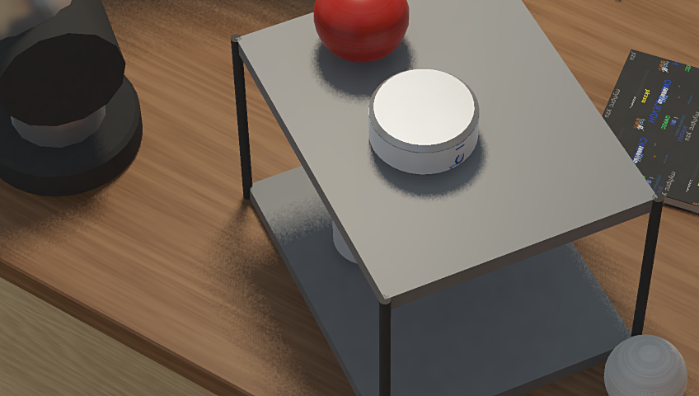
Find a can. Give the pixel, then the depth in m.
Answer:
(424,121), 1.662 m

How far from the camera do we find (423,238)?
1.636 meters

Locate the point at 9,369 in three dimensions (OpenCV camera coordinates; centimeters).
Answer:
(-44.2, 22.2, 283.9)

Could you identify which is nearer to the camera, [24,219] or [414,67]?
[414,67]

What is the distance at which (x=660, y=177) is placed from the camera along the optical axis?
6.286 feet

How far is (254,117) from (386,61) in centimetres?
26.3

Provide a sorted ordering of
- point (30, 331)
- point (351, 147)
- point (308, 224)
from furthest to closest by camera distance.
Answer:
point (30, 331) > point (308, 224) > point (351, 147)

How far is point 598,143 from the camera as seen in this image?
169.2 centimetres

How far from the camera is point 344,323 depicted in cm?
181.9

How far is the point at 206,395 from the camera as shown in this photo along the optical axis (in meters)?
2.810

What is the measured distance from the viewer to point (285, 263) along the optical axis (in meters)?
1.875

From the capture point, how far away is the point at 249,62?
1751 mm

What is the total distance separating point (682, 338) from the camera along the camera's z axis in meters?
1.824

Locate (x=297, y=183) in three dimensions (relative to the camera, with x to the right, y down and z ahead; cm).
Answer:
(-4.6, -1.3, 191.3)

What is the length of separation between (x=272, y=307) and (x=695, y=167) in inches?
15.55

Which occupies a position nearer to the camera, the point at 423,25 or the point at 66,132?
the point at 423,25

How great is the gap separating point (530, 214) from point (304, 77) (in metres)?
0.223

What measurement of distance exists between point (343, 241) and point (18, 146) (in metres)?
0.307
